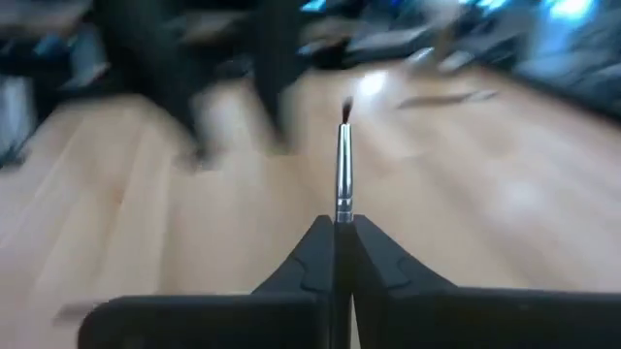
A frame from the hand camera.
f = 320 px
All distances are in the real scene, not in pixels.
As the crow flies, the spot at (x=404, y=161) to the spot at (x=49, y=274) is 33.3 cm.
The Euclidean distance from the spot at (x=199, y=292) to the spot at (x=259, y=280) measures 4.3 cm.
The camera sees the spot at (x=568, y=76) at a depth of 47.4 cm.
The picture puts the spot at (x=199, y=292) at a depth of 22.3 cm.
The distance from the spot at (x=425, y=61) to the spot at (x=248, y=262) is 48.1 cm.
From the viewpoint of this photo, the spot at (x=248, y=262) is 24.2 cm away.
The distance from the camera to the spot at (x=404, y=161) is 34.1 cm.
